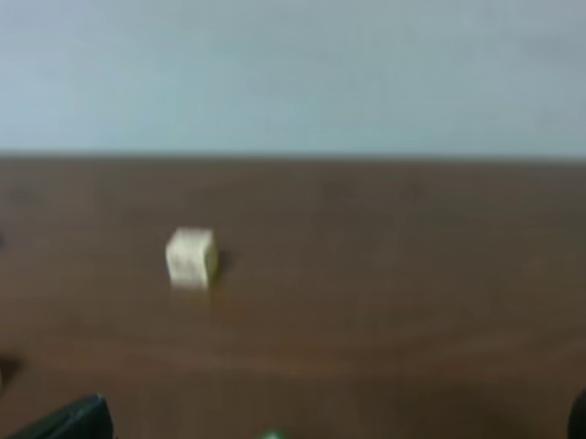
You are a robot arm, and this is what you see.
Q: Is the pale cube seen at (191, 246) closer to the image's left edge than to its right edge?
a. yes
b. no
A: a. yes
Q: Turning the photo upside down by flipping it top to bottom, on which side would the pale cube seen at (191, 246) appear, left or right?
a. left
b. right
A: a. left
